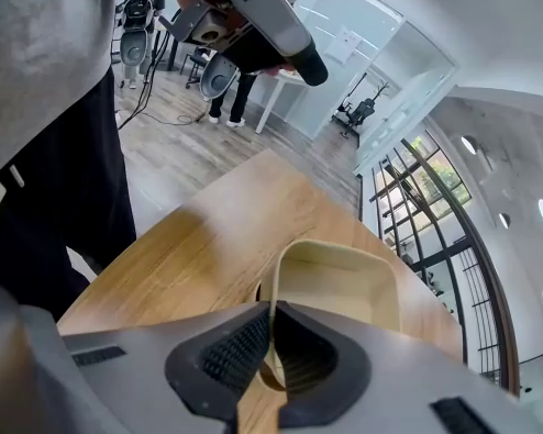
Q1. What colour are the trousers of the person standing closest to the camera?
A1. Black

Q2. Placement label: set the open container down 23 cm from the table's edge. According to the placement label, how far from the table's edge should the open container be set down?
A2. 23 cm

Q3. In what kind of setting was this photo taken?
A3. An indoor office or laboratory space

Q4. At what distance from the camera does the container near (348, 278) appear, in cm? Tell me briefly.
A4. Estimated at 16.2 centimetres.

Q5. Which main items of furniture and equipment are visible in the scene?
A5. A table, an open container, office chairs and robotic equipment

